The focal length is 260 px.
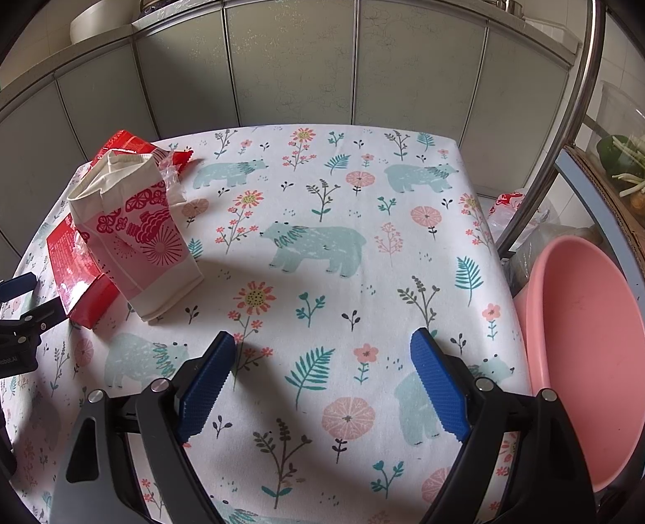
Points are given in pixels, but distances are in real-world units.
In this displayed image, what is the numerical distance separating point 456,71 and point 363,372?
2.830 ft

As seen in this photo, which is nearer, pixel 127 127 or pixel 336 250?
pixel 336 250

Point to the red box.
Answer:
(74,268)

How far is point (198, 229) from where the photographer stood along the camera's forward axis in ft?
0.55

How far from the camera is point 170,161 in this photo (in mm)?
193

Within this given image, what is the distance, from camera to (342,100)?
2.294 ft

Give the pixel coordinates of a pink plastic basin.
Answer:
[588,355]

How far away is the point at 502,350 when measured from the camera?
105mm

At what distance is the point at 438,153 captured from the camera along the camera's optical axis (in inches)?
8.34

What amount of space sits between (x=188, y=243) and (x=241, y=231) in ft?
0.13

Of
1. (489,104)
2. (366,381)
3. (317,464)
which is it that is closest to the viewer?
(317,464)

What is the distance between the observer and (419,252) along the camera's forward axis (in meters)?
0.15

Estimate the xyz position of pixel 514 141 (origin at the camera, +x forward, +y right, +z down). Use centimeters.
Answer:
(67.0, 70.9, -44.8)

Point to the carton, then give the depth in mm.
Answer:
[136,235], 104 mm

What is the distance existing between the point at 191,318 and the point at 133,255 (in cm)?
4.8

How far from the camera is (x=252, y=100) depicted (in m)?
0.71

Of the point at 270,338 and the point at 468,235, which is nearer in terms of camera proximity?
the point at 270,338

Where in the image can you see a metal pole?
[559,154]

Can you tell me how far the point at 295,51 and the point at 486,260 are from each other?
30.86 inches

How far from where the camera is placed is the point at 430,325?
4.91 inches

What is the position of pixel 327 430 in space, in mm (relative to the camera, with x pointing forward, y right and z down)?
(96, 2, 75)
